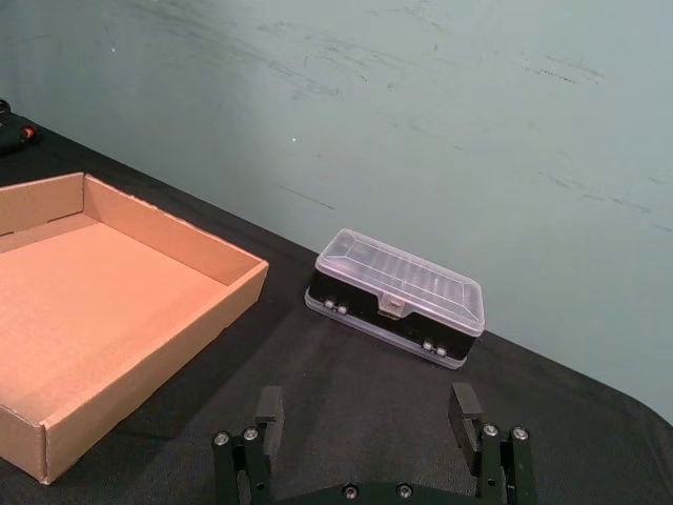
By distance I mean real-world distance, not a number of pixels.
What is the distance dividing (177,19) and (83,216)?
0.492m

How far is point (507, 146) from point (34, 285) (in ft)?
1.943

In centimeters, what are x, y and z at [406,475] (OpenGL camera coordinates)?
(4.5, -14.0, -26.0)

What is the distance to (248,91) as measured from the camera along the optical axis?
0.711m

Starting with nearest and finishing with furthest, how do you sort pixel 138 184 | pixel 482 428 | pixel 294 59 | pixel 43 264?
1. pixel 482 428
2. pixel 43 264
3. pixel 138 184
4. pixel 294 59

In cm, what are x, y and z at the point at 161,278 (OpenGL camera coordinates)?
(-14.6, -2.1, -34.6)

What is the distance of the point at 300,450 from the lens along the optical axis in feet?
0.823

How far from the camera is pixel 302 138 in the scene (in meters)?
0.709

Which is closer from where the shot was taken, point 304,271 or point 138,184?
point 304,271

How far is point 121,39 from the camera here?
0.758 m

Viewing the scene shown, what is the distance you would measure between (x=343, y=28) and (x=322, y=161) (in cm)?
20.6

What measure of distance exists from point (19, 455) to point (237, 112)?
64.4 centimetres

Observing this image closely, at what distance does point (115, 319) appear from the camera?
290mm

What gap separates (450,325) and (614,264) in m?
0.422

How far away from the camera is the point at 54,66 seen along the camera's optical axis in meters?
0.831

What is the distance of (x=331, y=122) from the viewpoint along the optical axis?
68.3cm

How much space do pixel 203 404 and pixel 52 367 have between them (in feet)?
0.296

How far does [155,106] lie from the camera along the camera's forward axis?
0.785 meters

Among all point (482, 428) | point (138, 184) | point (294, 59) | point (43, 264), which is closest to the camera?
point (482, 428)

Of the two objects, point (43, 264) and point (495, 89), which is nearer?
point (43, 264)

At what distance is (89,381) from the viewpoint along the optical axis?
9.54 inches

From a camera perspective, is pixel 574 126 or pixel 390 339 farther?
pixel 574 126

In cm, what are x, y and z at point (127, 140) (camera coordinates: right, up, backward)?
(-42.2, 22.9, -83.4)
